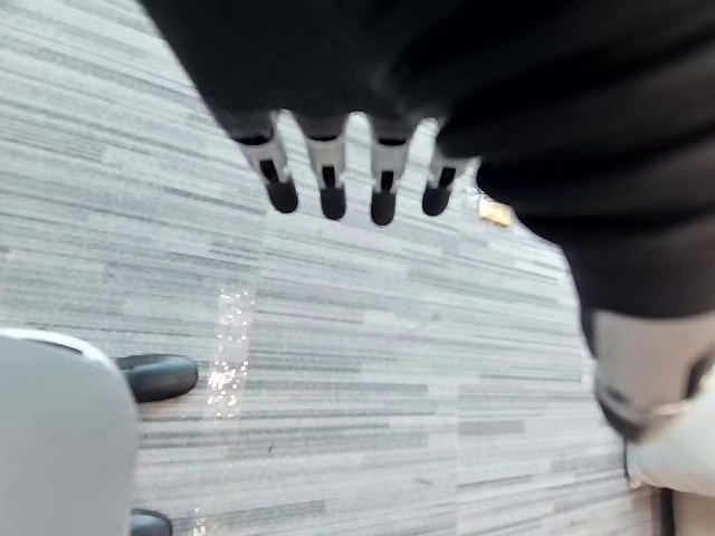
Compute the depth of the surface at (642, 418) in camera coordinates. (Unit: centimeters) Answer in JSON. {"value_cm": 19.5}
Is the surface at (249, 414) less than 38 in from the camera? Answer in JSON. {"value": true}
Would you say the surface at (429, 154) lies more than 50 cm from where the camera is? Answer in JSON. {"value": true}
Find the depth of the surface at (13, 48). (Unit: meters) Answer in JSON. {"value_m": 0.469}
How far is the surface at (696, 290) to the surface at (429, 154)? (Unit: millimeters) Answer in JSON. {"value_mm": 674}
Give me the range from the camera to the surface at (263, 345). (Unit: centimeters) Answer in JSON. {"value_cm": 54.6}
